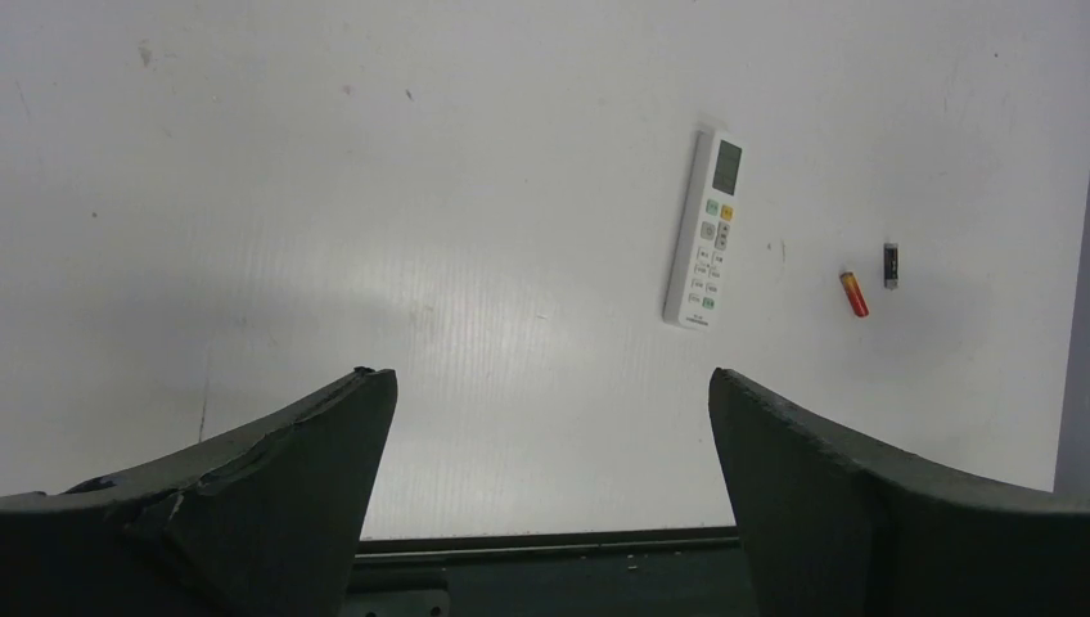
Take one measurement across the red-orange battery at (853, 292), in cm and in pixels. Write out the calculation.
Actual size ≈ 4.5 cm
Edges: (845, 271), (863, 316)
Size in pixels = sqrt((863 - 845)^2 + (316 - 271)^2) = 48 px
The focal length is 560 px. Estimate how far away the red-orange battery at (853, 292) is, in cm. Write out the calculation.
Distance from the camera = focal length * actual size / size in pixels = 560 * 4.5 / 48 = 52.5 cm
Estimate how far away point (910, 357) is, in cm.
52.8
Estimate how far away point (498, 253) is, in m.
0.364
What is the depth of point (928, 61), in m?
0.521
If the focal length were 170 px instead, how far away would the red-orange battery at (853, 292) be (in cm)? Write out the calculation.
Distance from the camera = focal length * actual size / size in pixels = 170 * 4.5 / 48 = 15.9 cm
